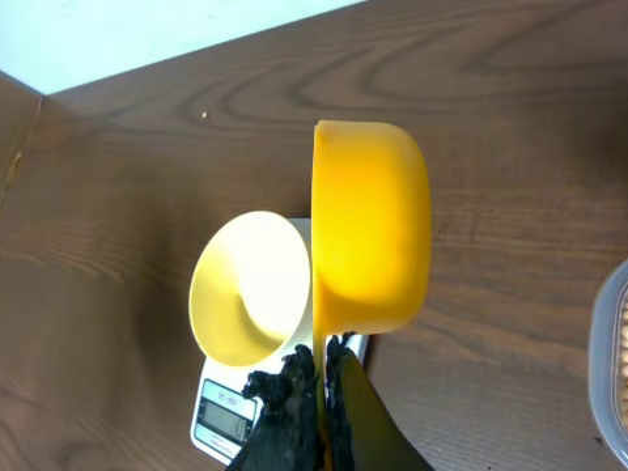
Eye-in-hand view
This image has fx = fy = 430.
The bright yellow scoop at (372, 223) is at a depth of 98 mm.
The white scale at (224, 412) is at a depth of 372 mm.
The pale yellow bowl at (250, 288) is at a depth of 359 mm.
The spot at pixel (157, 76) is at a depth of 655 mm.
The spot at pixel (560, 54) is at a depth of 326 mm.
